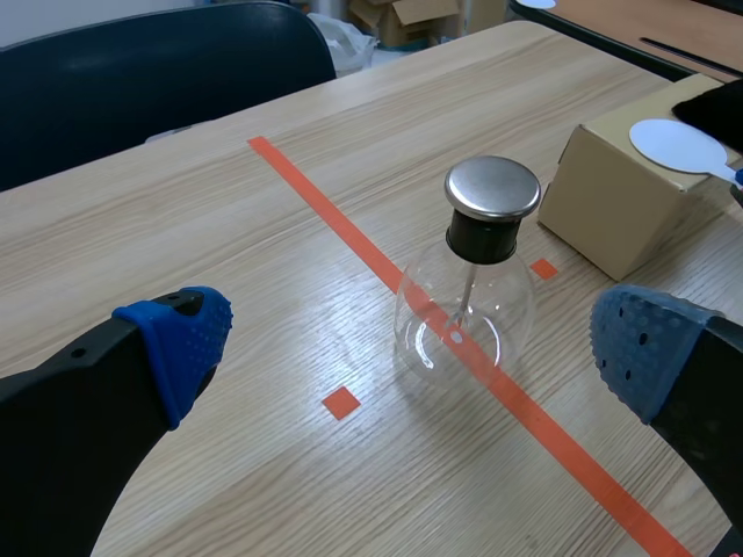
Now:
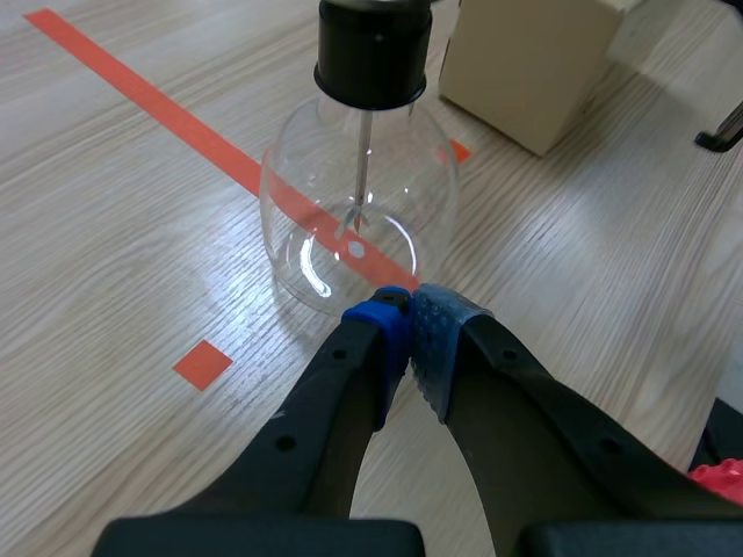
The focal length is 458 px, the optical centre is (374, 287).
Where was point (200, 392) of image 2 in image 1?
[337, 421]
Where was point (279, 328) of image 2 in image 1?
[394, 387]
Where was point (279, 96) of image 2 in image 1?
[413, 212]
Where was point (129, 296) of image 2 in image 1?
[298, 347]
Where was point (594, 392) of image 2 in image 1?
[631, 480]
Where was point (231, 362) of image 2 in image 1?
[360, 405]
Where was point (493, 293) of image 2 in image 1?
[558, 387]
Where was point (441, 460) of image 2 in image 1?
[498, 504]
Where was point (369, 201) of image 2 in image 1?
[470, 311]
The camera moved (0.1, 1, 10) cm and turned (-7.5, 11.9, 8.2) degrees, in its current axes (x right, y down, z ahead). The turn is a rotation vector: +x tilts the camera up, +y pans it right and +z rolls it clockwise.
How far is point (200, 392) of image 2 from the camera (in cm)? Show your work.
In image 1: (337, 421)
Lens distortion: small
Corrected for the turn = (337, 421) rotated by (7.5, -11.9, -8.2) degrees = (257, 372)
Parallax in x = 257 - 200 = 57 px
Pixels from centre = 257 - 374 = -117 px
Depth = (focal length * move right - pixels from centre * move ahead) / parallax = (458 * 0.1 - (-117) * 10) / 57 = (45.8 - (-1170)) / 57 = 1215.8 / 57 = 21.3 cm
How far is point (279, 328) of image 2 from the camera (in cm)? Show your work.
In image 1: (394, 387)
Lens distortion: small
Corrected for the turn = (394, 387) rotated by (7.5, -11.9, -8.2) degrees = (309, 329)
Parallax in x = 309 - 279 = 30 px
Pixels from centre = 309 - 374 = -65 px
Depth = (focal length * move right - pixels from centre * move ahead) / parallax = (458 * 0.1 - (-65) * 10) / 30 = (45.8 - (-650)) / 30 = 695.8 / 30 = 23.2 cm
